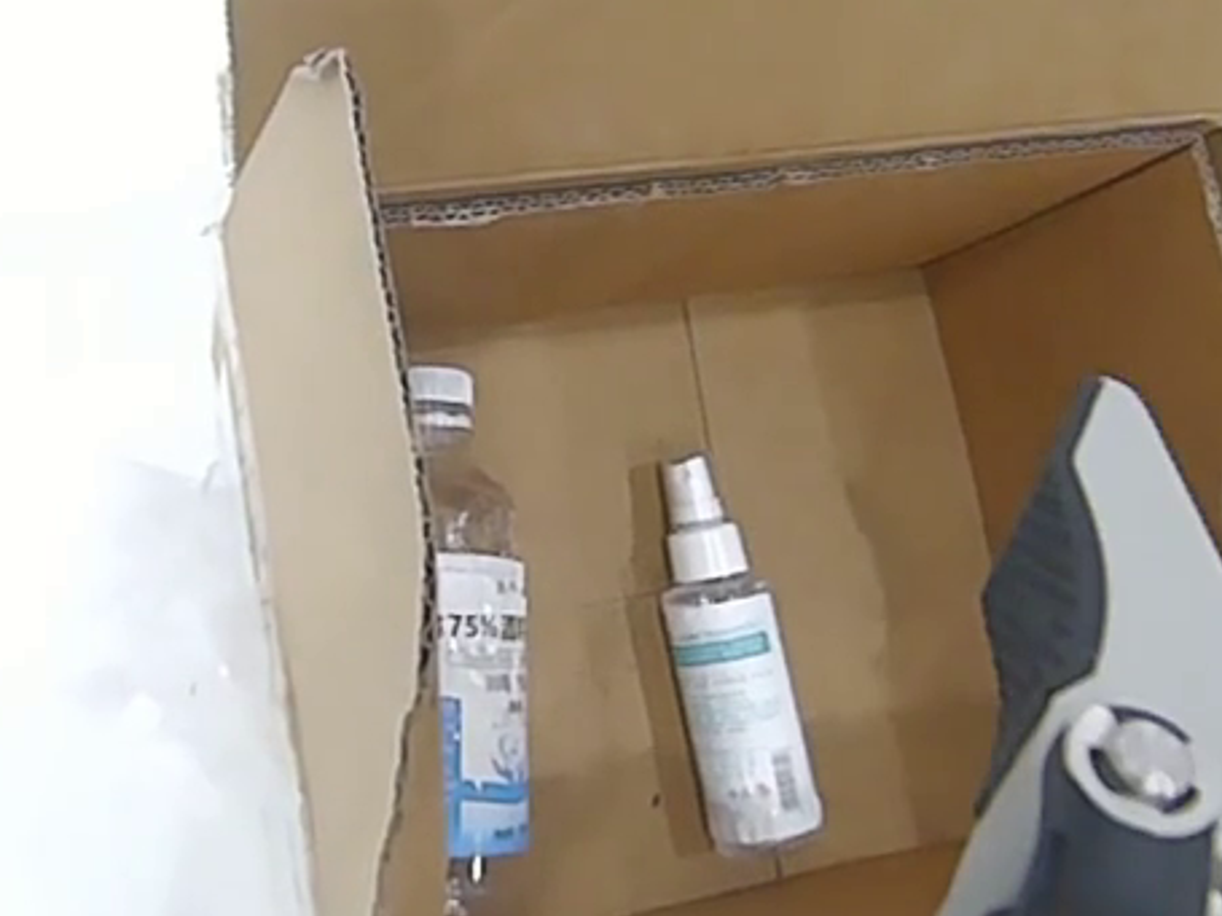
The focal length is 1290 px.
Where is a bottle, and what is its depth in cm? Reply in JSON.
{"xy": [731, 670], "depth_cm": 44.4}
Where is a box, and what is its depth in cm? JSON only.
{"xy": [780, 87], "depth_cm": 33.1}
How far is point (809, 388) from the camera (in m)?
0.509
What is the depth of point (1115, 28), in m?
0.344
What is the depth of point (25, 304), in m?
0.461
